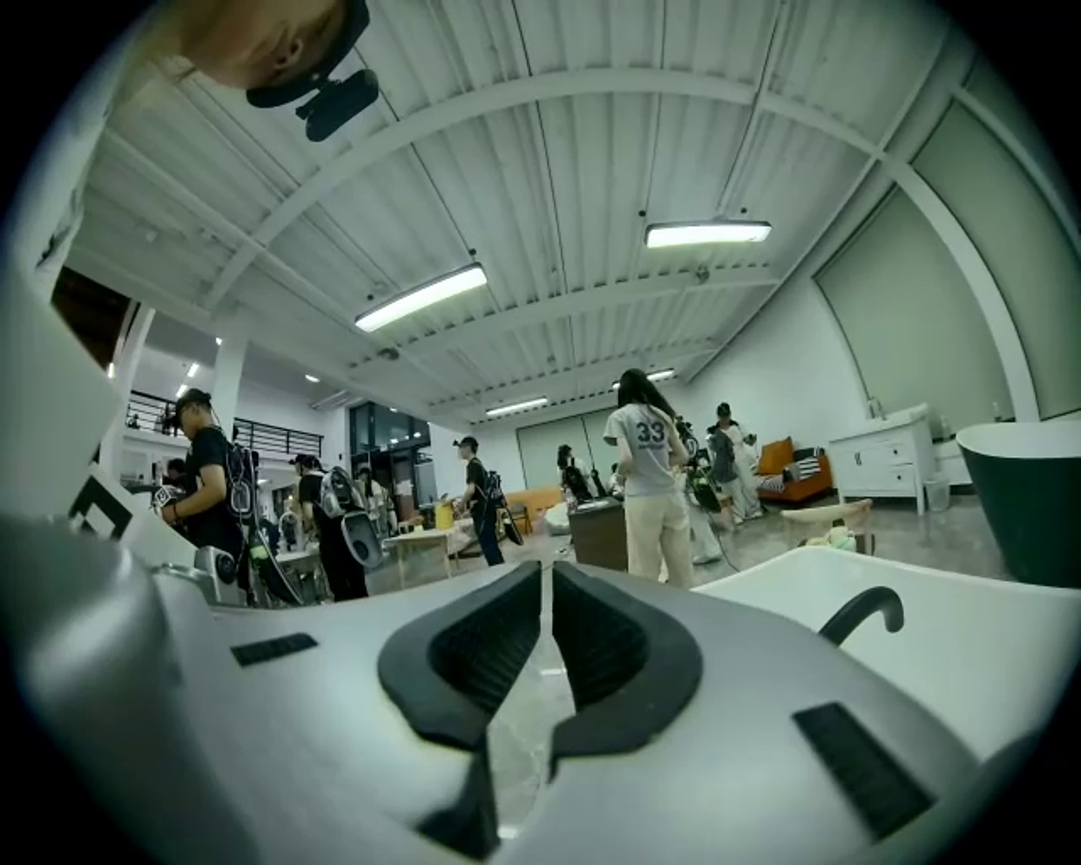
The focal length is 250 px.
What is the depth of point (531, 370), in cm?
429.4
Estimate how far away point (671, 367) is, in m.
4.579
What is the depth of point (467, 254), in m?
1.812
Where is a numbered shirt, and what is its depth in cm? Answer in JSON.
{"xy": [632, 421], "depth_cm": 126.1}
